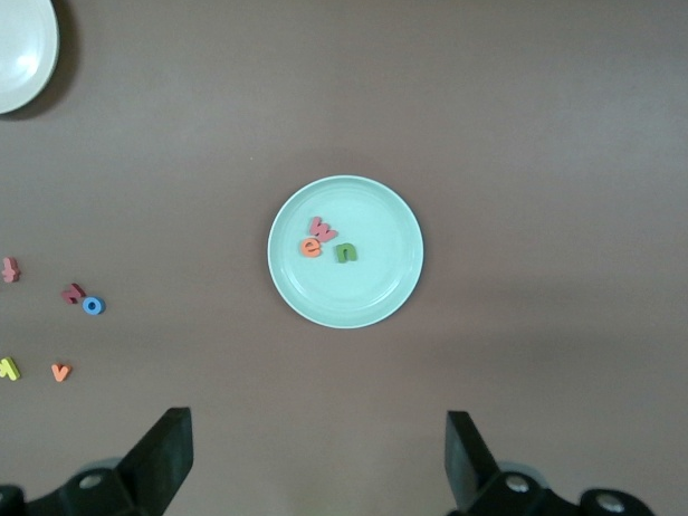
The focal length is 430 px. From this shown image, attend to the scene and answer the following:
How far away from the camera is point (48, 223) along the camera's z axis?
22.92 inches

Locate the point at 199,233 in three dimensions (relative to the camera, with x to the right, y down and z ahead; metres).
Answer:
(-0.192, -0.032, 0.579)

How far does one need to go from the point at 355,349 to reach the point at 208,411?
0.23 m

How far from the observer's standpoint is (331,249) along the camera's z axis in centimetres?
57.1

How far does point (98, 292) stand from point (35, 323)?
0.348ft

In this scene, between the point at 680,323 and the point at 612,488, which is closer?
the point at 680,323

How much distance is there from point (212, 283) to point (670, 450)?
2.301 feet

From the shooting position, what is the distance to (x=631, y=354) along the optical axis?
591mm

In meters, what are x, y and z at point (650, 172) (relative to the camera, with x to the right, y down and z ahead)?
(0.398, -0.111, 0.550)

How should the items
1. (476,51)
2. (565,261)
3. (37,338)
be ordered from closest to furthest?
(476,51)
(565,261)
(37,338)

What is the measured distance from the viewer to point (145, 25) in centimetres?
53.5

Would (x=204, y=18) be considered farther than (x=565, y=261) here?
No

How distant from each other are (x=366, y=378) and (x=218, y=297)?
0.771ft

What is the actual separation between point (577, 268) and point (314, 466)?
0.47 m

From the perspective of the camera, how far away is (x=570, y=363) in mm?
596

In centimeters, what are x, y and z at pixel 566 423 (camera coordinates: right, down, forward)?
(32.2, 24.0, 61.2)

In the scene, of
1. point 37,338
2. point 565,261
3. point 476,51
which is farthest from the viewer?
point 37,338

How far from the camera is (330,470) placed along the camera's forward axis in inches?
25.02

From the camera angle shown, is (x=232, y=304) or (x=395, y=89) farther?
(x=232, y=304)

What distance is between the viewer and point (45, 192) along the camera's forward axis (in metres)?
0.57

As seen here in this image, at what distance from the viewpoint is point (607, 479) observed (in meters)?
0.62

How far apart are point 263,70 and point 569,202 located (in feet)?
1.40

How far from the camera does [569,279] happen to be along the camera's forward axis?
57.6 cm
